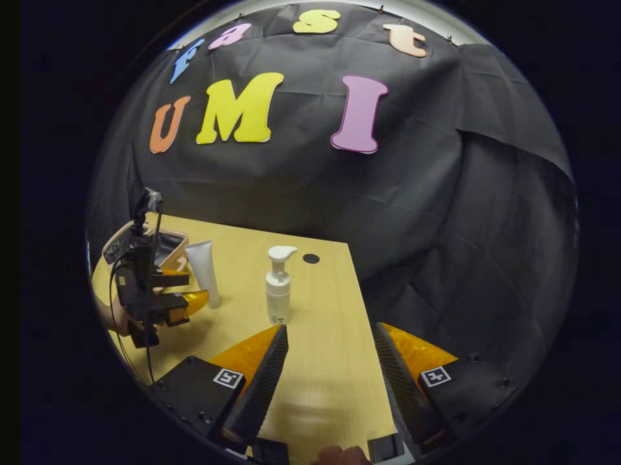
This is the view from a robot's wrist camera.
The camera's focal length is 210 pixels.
Q1. Depth-wise, which is further back, the point at (248, 214) or the point at (370, 349)?
A1. The point at (248, 214).

Q2. What's the z-distance of the point at (232, 132) from the camera? A rough figure will do. Don't use digits.
A2. Twenty-seven inches.

Q3. The point at (471, 185) vs the point at (446, 276): is the first one nearer the camera? Answer yes or no.
A3. Yes.

Q4. Let me know how far beyond the point at (386, 132) the point at (400, 294) sits along the viewing direction. A rough figure will do. Don't use digits.
A4. Fourteen inches.

Q5. Please give distance of the point at (232, 132) from the point at (370, 349). A rough figure will do. Don't use digits.
A5. Thirty-five inches.

